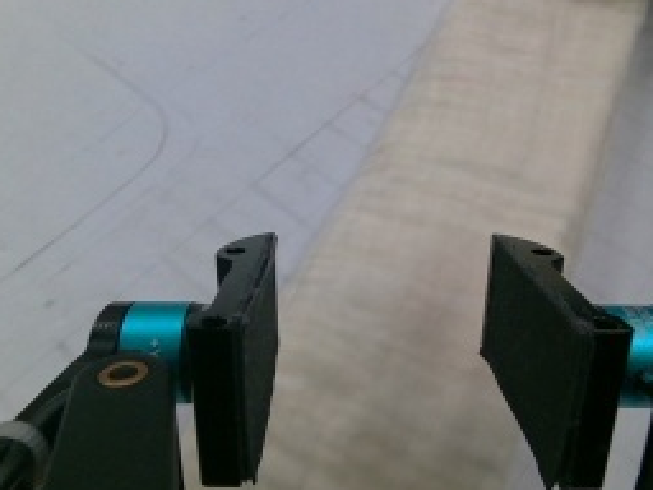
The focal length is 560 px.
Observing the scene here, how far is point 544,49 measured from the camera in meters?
0.218

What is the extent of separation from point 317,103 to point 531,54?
8.6cm

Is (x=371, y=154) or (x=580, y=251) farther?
(x=371, y=154)

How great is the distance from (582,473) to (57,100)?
0.218 m

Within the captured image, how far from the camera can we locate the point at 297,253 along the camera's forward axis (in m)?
0.177

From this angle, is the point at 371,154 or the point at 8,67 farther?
the point at 8,67

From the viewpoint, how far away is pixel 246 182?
0.193m

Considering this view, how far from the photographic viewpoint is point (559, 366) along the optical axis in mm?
73

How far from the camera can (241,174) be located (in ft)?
0.639

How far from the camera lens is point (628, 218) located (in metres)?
0.185

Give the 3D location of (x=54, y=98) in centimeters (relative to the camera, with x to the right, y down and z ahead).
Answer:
(-10.6, -5.7, 21.7)

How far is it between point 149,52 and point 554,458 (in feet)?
0.721

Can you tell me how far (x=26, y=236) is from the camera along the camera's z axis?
181 millimetres

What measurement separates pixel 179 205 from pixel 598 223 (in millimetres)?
140

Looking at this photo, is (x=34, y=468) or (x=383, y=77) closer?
(x=34, y=468)

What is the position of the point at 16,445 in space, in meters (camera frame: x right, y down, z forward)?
(-0.035, 0.023, 0.062)

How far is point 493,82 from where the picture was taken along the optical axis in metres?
0.207
